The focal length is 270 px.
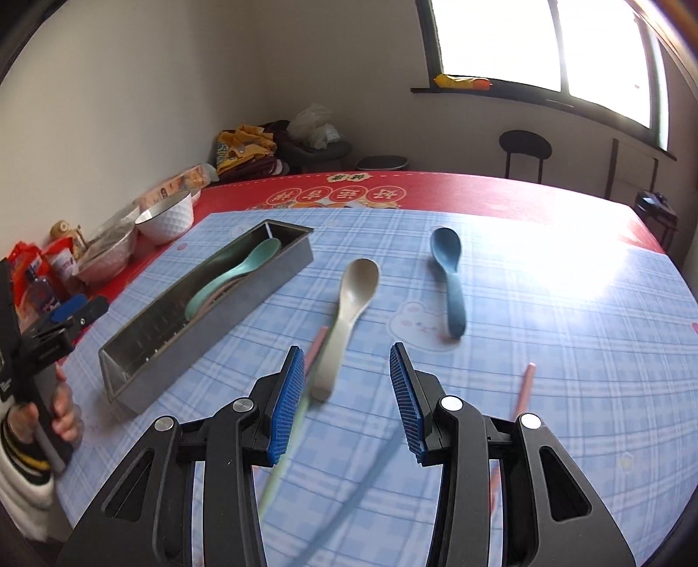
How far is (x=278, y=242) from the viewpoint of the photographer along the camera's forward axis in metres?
0.326

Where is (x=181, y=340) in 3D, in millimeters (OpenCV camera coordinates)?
(-146, 45, 207)

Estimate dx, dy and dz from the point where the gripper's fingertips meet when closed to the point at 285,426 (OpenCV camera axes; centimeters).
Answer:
(-2.1, 0.9, -4.8)

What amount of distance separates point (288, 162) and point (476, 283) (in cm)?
98.1

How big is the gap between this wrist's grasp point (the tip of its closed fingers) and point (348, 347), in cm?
9.4

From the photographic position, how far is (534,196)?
0.393 m

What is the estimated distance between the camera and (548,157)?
30.94 inches

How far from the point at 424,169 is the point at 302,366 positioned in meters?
1.265

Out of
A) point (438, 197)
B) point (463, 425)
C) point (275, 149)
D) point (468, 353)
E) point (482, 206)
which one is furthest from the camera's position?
point (275, 149)

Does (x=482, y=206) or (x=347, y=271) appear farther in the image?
(x=482, y=206)

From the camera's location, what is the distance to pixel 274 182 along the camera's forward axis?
643mm

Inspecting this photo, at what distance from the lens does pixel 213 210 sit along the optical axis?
0.574 metres

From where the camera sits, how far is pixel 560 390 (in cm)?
14.8

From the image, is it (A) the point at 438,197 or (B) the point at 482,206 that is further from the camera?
(A) the point at 438,197

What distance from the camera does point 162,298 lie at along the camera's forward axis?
0.852ft

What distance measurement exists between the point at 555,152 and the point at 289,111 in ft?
4.358

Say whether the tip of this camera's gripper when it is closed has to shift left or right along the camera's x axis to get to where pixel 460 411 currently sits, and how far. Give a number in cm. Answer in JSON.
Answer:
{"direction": "right", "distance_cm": 3.1}

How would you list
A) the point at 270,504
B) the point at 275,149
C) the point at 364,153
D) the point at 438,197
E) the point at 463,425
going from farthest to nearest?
the point at 364,153 > the point at 275,149 > the point at 438,197 > the point at 270,504 > the point at 463,425

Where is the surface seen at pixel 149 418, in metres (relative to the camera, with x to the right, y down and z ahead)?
(-0.183, 0.120, 0.183)

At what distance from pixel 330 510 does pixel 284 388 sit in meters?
0.106

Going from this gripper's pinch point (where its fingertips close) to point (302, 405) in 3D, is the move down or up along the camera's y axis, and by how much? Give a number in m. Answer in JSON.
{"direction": "down", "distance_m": 0.049}

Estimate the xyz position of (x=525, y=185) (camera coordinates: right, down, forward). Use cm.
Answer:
(37.4, -21.7, 43.5)

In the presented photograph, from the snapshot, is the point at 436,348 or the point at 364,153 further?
the point at 364,153

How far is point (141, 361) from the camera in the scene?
240 mm

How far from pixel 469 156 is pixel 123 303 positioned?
4.356 ft

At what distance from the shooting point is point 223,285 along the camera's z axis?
285 mm

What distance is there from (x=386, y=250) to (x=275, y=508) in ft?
0.940
